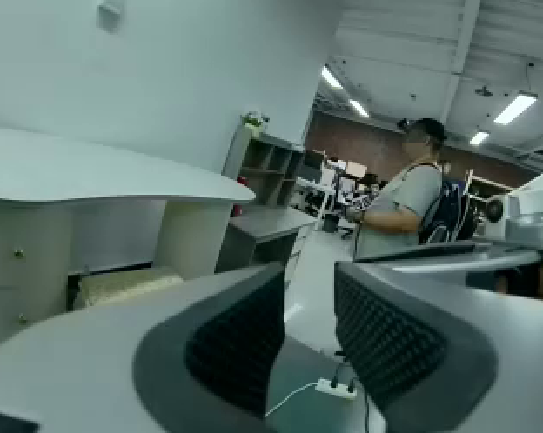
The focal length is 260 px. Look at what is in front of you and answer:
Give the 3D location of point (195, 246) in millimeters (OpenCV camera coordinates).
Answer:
(-311, 128, 1121)

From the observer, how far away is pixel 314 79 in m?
2.201

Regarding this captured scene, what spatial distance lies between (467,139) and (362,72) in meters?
2.648

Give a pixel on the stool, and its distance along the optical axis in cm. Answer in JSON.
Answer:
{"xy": [122, 286], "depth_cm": 84.4}

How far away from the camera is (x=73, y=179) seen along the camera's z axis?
637mm

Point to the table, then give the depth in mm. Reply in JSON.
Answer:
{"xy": [79, 167], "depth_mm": 721}

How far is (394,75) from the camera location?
3.411 meters

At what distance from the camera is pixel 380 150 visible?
4471 millimetres

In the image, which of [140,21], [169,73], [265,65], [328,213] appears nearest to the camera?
[140,21]

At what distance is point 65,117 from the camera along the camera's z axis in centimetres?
86.2

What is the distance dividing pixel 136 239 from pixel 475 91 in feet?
11.020

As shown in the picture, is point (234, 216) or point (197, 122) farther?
point (234, 216)

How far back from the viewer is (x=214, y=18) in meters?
1.124

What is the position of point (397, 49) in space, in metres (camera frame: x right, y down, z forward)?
(1.564, -1.995, 2.543)

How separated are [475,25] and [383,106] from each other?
8.691 feet

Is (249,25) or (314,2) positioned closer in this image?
(249,25)

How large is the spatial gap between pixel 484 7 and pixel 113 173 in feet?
8.936

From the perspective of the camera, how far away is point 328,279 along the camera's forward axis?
2.914 metres

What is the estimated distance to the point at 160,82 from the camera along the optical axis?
1.112 meters
